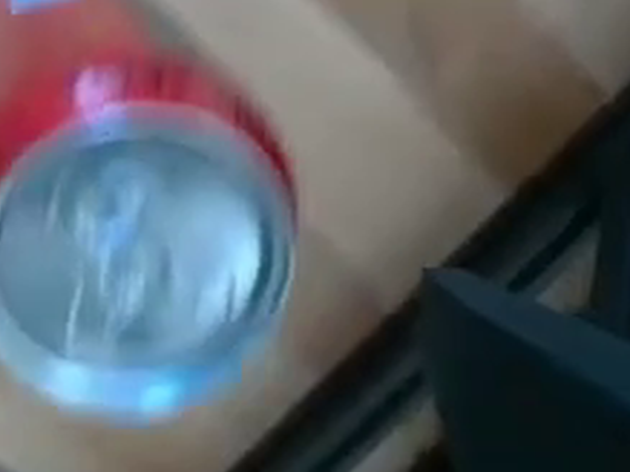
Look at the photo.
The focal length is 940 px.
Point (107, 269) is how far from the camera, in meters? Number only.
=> 0.152
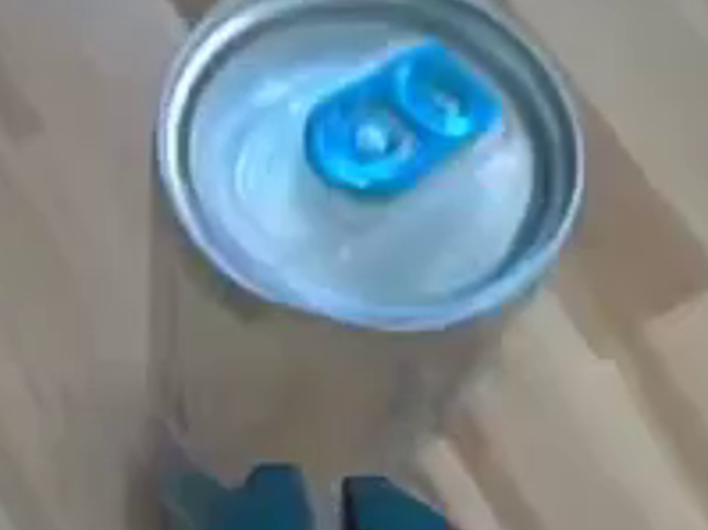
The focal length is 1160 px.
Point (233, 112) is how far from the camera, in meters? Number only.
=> 0.143
